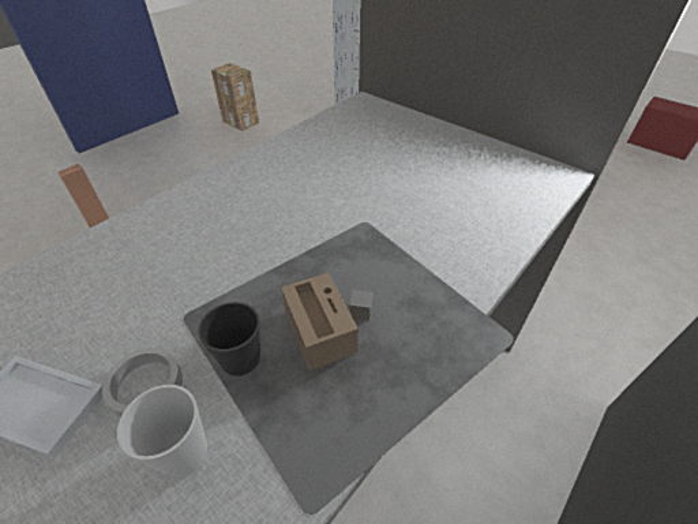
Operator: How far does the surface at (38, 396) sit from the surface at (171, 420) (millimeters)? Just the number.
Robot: 201
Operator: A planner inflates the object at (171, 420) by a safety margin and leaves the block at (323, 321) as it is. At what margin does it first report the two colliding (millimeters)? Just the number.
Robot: 146
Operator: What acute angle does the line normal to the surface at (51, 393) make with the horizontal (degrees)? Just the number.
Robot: 90
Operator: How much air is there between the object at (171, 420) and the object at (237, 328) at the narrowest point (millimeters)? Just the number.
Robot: 60
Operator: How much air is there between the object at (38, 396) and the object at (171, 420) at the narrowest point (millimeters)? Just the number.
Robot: 113
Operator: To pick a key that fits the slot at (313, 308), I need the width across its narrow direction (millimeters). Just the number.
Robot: 24
